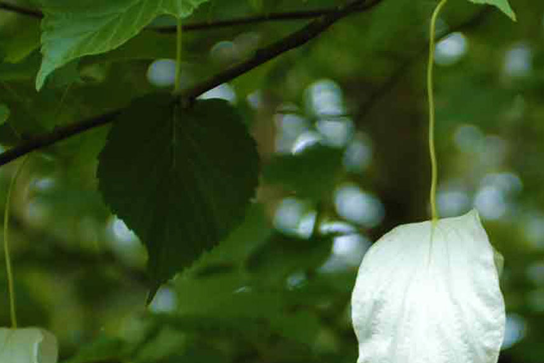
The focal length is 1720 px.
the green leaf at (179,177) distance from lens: 94.4 centimeters
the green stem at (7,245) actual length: 8.8 centimeters
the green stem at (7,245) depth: 88.9 centimeters
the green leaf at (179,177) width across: 8.6 centimeters
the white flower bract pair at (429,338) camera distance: 76.2 centimeters
